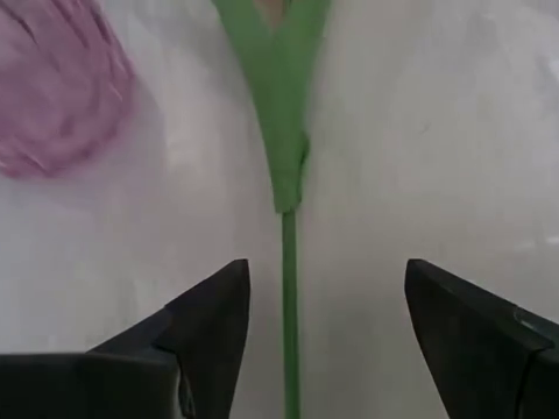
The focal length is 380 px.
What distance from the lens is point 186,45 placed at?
0.161 m

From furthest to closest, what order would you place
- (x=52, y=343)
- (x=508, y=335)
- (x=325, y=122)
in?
(x=325, y=122), (x=52, y=343), (x=508, y=335)

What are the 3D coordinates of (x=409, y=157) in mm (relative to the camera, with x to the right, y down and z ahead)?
(50, -20, 144)

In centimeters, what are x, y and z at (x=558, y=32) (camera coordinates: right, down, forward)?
(11.9, -7.6, 15.6)

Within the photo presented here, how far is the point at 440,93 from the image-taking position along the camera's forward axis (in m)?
0.148

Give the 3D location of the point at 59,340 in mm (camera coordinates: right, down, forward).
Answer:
(-72, 43, 126)

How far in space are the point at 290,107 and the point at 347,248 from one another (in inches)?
2.33

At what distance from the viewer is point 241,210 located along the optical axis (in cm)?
13.9

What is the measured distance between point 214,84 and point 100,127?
47 millimetres

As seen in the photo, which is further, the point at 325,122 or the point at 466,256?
the point at 325,122

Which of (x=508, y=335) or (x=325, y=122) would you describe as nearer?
(x=508, y=335)

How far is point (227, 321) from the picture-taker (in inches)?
3.26

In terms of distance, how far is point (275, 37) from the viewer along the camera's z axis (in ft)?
0.510

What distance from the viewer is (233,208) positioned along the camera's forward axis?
0.458ft

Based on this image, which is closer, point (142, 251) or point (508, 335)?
point (508, 335)

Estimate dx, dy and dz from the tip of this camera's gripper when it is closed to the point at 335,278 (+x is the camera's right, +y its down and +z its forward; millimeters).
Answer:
(6, 4, 23)

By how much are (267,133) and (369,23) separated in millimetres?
69

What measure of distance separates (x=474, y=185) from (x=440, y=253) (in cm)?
2.9

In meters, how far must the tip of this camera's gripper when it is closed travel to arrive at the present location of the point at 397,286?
0.035

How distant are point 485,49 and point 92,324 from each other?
0.187 m

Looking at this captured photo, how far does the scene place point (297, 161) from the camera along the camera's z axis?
143 mm

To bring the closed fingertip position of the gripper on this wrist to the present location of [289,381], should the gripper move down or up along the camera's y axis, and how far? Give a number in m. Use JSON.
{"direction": "down", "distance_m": 0.036}

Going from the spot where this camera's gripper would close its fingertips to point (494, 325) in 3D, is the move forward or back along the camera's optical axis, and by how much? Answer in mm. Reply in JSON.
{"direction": "back", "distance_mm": 44}

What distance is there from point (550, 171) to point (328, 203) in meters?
0.085

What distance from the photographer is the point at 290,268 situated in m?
0.133

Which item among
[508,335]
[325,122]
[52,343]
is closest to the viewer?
[508,335]

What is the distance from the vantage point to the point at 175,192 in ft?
0.466
